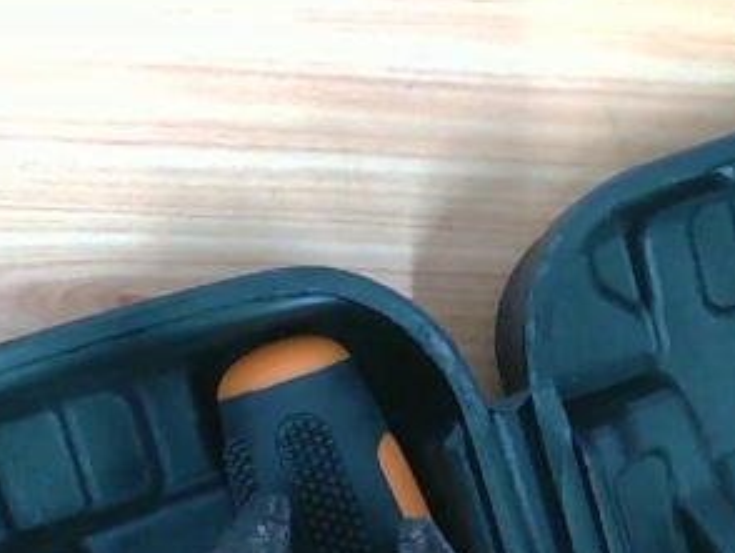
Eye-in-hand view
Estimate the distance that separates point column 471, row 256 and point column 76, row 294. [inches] 2.7 inches
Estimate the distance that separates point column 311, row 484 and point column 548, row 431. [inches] 1.5 inches
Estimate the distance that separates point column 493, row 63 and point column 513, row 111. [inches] 0.4 inches
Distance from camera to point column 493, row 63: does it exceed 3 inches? yes
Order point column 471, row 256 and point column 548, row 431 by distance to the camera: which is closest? point column 548, row 431
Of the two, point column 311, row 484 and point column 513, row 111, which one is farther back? point column 513, row 111
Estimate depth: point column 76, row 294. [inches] 6.4 inches
